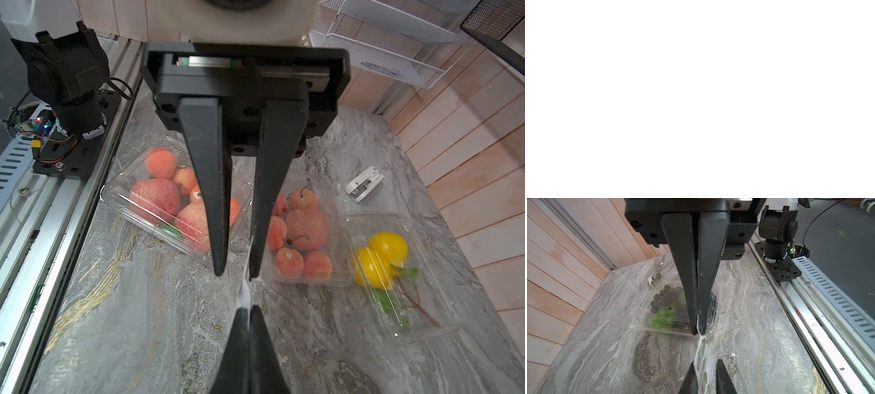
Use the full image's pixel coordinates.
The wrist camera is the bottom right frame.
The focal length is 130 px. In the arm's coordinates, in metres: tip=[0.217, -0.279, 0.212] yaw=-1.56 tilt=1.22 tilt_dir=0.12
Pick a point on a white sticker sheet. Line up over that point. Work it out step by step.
White sticker sheet: pixel (701, 353)
Going straight down, the gripper lands at: (707, 365)
Offset right in the picture ≈ 0.001 m
Offset up in the picture ≈ 0.002 m
Picture right, in the arm's axes = (cos(yaw), sin(yaw)) = (cos(-1.56), sin(-1.56)) = (0.011, -1.000)
Picture up, in the arm's axes = (-sin(yaw), cos(yaw)) = (1.000, 0.011)
Move = offset right × picture right + offset up × picture up = 0.001 × (0.011, -1.000) + 0.002 × (1.000, 0.011) = (0.002, -0.001) m
Goal = tip + move = (0.217, -0.279) + (0.002, -0.001) = (0.219, -0.280) m
Length of the move = √(0.002² + (-0.001)²) = 0.002 m
Already lined up (within 0.02 m)? 0.002 < 0.02, so yes
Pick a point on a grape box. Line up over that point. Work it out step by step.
Grape box: pixel (665, 310)
Going straight down, the gripper lands at: (707, 365)
Offset right in the picture ≈ -0.147 m
Offset up in the picture ≈ 0.159 m
Picture right, in the arm's axes = (cos(yaw), sin(yaw)) = (cos(-1.56), sin(-1.56)) = (0.011, -1.000)
Picture up, in the arm's axes = (-sin(yaw), cos(yaw)) = (1.000, 0.011)
Move = offset right × picture right + offset up × picture up = -0.147 × (0.011, -1.000) + 0.159 × (1.000, 0.011) = (0.157, 0.149) m
Goal = tip + move = (0.217, -0.279) + (0.157, 0.149) = (0.374, -0.130) m
Length of the move = √(0.157² + 0.149²) = 0.216 m
Already lined up (within 0.02 m)? 0.216 ≥ 0.02, so no
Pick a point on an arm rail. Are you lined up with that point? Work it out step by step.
Arm rail: pixel (805, 297)
Going straight down, the gripper lands at: (707, 365)
Offset right in the picture ≈ 0.189 m
Offset up in the picture ≈ 0.175 m
Picture right, in the arm's axes = (cos(yaw), sin(yaw)) = (cos(-1.56), sin(-1.56)) = (0.011, -1.000)
Picture up, in the arm's axes = (-sin(yaw), cos(yaw)) = (1.000, 0.011)
Move = offset right × picture right + offset up × picture up = 0.189 × (0.011, -1.000) + 0.175 × (1.000, 0.011) = (0.177, -0.187) m
Goal = tip + move = (0.217, -0.279) + (0.177, -0.187) = (0.394, -0.466) m
Length of the move = √(0.177² + (-0.187)²) = 0.257 m
Lined up (within 0.02 m)? 0.257 ≥ 0.02, so no
